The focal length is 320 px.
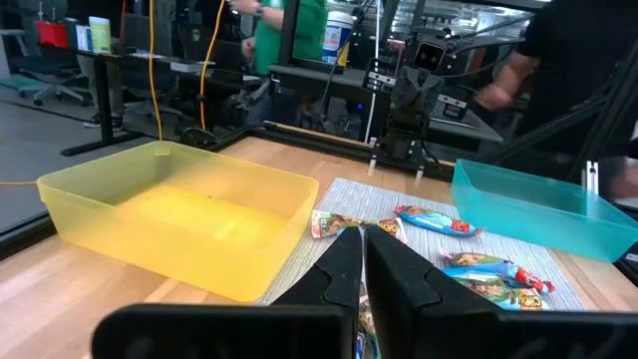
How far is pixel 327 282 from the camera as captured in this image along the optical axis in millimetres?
66

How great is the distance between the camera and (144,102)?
11.127 ft

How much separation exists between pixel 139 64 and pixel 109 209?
210.1 centimetres

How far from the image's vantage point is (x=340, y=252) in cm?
8.2

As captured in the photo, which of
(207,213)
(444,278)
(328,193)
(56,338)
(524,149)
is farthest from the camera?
(524,149)

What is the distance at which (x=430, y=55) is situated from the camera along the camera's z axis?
0.54 m

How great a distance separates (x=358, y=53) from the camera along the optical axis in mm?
1342

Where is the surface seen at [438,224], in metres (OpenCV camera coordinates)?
(0.179, 0.064, 0.497)

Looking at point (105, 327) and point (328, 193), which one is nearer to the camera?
point (105, 327)

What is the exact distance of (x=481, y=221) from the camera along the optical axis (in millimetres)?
521

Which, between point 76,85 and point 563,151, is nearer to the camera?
point 563,151

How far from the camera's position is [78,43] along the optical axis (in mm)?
2066

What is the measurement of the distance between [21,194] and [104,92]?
949mm

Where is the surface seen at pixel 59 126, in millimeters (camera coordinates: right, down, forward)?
(-2396, -522, 2913)

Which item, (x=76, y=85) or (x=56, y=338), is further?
(x=76, y=85)

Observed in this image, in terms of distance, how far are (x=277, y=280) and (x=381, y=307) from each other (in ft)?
0.92

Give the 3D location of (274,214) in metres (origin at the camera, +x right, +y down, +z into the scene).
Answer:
(-0.068, 0.045, 0.462)

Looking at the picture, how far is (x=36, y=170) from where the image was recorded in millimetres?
2132

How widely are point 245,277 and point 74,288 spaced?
15.3cm

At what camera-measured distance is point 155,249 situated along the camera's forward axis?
0.31 meters

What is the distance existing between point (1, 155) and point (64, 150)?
1.142 feet

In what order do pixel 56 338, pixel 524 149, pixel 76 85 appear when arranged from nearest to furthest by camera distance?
pixel 56 338, pixel 524 149, pixel 76 85

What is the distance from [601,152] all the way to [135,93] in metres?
3.77
